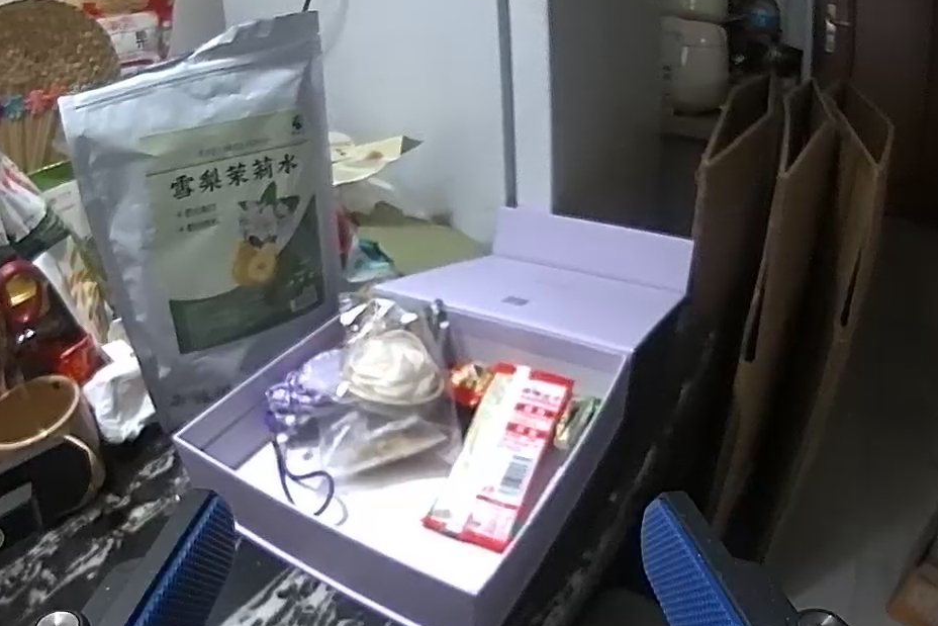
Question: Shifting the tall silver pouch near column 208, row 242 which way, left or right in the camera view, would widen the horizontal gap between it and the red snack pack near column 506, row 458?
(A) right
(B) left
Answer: B

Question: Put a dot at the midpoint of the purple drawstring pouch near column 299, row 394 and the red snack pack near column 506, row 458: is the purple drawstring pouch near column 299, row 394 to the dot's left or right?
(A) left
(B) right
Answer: A

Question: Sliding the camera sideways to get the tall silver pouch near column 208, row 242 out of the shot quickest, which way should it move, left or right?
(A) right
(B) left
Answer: A

